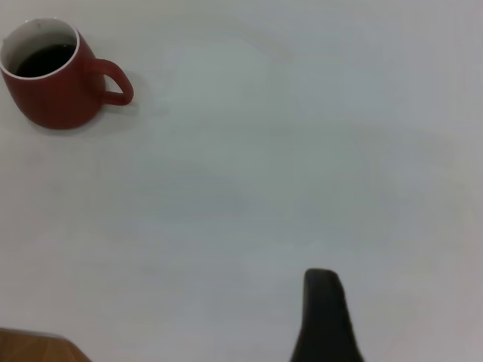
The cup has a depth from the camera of 516 mm.
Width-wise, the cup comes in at 91 mm.
